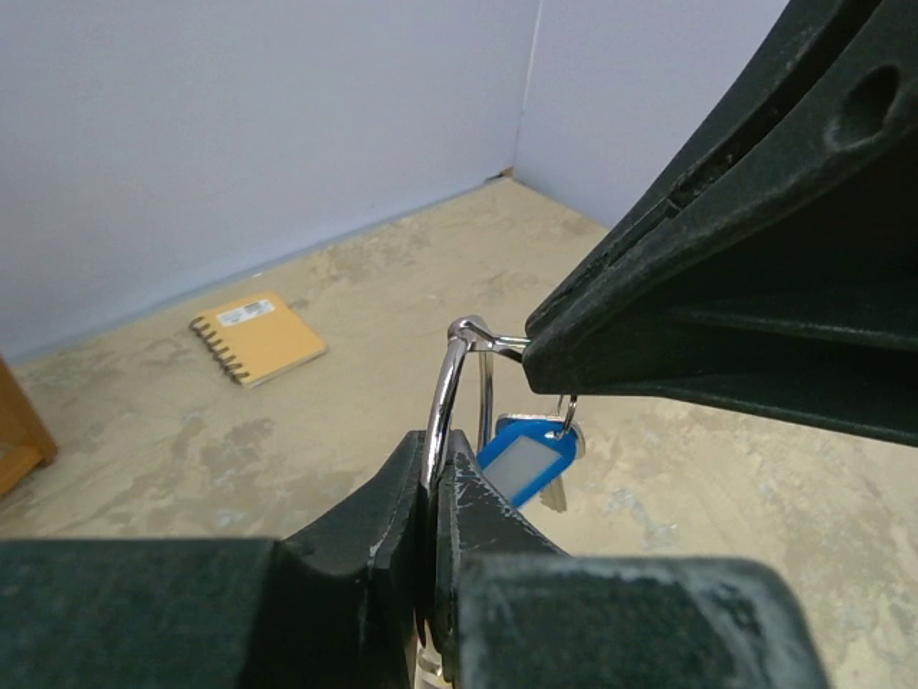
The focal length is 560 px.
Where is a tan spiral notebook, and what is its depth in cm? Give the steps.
Location: (260, 338)
Opposite edges: (214, 355), (299, 316)
Span in the image = √((299 − 214)² + (355 − 316)²) = 94 px
True span ≈ 8.3 cm
Depth = focal length × true span / span in the image = 560 × 8.3 / 94 = 49.4 cm
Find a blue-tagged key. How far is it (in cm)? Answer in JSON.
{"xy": [527, 460], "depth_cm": 14.3}
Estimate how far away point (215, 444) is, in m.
0.42
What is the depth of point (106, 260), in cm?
50.8
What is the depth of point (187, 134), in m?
0.50
